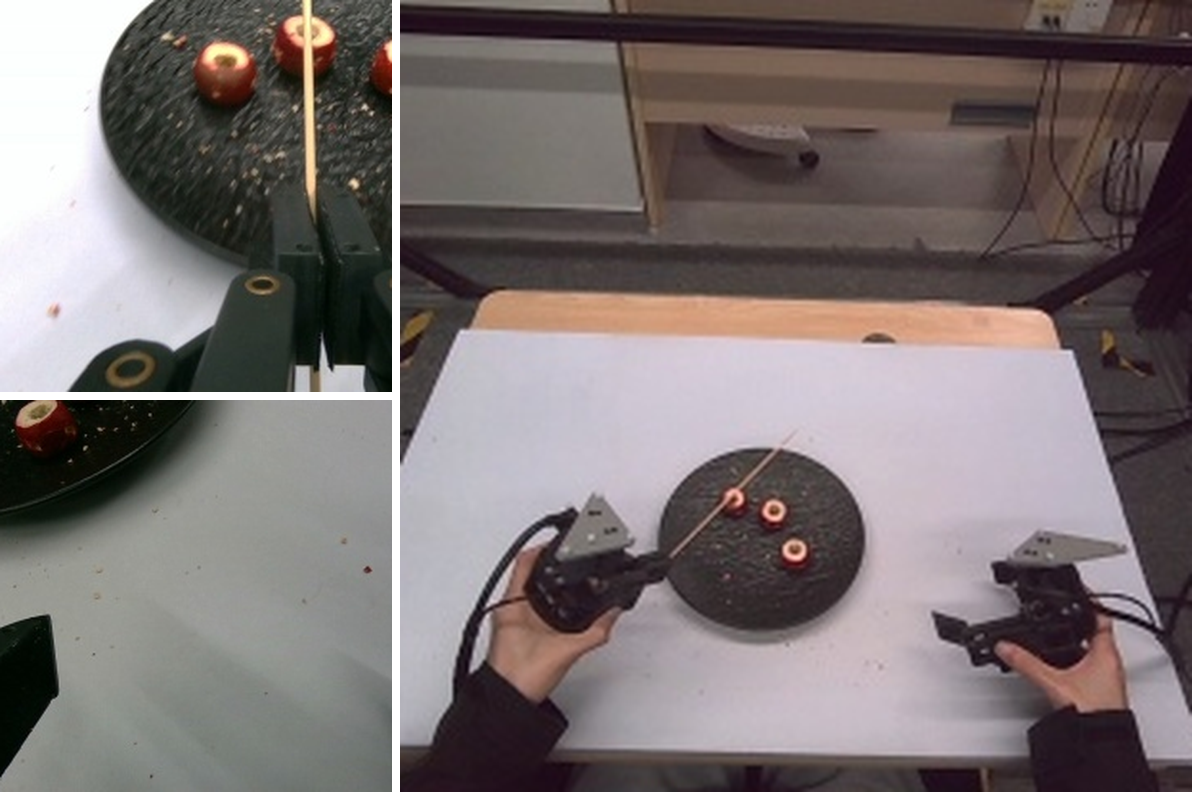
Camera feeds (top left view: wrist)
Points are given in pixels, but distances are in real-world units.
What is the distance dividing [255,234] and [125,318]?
59mm

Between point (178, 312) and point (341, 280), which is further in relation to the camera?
point (178, 312)

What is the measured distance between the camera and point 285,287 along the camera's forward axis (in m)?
0.070

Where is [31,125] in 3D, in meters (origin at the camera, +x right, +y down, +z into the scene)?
(-0.080, -0.035, 0.224)

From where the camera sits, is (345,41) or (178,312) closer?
(178,312)

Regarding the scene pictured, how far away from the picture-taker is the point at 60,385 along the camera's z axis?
15.5cm

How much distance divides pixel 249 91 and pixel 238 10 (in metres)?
0.065

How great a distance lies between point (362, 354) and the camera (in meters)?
0.075

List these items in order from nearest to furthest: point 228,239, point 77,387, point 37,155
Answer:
point 77,387
point 228,239
point 37,155

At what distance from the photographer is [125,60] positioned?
210 millimetres

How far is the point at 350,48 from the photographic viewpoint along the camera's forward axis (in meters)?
0.216

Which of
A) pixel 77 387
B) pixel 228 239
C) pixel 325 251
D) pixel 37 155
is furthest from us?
pixel 37 155

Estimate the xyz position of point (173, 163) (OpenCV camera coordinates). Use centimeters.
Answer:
(-0.9, -1.4, 17.8)

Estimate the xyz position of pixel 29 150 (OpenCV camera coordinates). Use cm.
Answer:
(-7.8, -2.2, 21.5)

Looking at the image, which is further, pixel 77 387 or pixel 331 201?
pixel 331 201

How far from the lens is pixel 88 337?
0.162m

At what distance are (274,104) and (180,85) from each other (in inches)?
1.85

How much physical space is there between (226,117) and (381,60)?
0.079 m

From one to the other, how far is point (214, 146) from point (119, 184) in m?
0.047

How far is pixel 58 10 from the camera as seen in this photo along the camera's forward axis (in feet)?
0.900

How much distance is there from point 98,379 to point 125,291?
0.369ft

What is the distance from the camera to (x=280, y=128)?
19.1cm

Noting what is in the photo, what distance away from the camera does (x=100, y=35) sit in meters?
0.257
